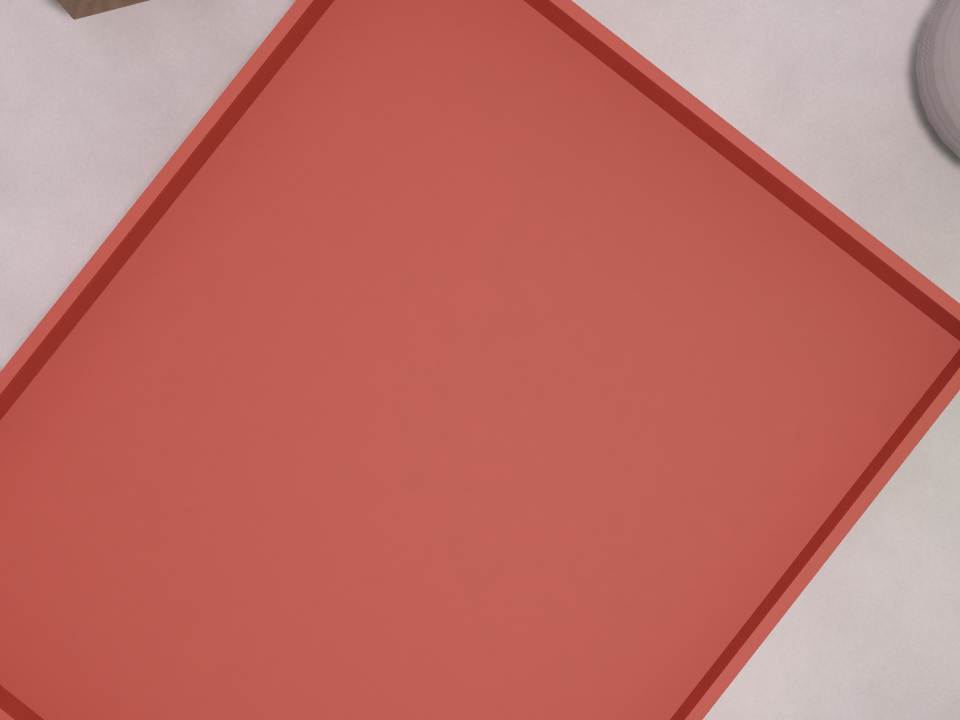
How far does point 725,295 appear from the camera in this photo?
27.14 inches

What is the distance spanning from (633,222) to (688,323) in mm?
29

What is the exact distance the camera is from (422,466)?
2.255 ft

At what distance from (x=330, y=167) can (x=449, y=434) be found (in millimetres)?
74

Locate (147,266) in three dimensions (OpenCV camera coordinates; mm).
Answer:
(-84, -24, 690)

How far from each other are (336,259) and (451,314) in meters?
0.032

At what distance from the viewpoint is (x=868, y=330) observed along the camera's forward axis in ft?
2.260

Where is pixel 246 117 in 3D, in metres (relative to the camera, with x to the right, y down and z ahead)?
(-0.059, -0.061, 0.691)

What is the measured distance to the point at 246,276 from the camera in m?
0.690

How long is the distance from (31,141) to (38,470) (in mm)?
84

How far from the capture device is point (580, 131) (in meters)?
0.691

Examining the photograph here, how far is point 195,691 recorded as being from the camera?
0.685m

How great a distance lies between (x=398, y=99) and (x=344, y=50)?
0.019 metres

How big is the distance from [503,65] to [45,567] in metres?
0.171

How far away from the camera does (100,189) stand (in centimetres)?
69.4

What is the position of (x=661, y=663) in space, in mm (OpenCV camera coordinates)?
(45, 76, 685)

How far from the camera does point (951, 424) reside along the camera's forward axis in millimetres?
691

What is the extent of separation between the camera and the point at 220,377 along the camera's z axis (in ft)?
2.259
